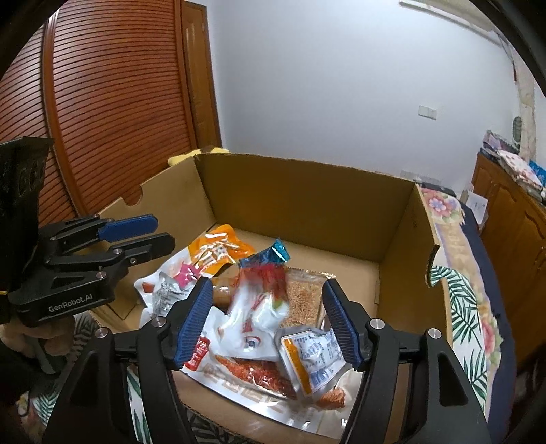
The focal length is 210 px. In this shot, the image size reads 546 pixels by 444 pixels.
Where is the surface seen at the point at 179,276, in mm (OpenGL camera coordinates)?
(-99, -56, -217)

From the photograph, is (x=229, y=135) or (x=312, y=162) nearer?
(x=312, y=162)

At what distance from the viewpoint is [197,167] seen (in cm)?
30.7

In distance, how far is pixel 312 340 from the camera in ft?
0.481

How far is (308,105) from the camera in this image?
1.568 meters

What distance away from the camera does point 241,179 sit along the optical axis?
0.284 meters

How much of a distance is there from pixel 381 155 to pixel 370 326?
1887mm

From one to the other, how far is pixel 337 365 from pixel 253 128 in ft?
6.834

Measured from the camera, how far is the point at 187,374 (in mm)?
156

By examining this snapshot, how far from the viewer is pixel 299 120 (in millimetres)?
1690

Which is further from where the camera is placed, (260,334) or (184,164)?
(184,164)

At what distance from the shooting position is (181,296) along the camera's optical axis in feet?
0.634

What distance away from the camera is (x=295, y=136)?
1796mm

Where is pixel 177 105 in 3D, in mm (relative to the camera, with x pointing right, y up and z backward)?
(-456, 612, -862)

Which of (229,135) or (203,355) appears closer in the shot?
(203,355)

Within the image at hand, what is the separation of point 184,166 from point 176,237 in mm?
104

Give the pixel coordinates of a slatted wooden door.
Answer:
(102,113)

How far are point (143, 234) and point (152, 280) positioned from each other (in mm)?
86
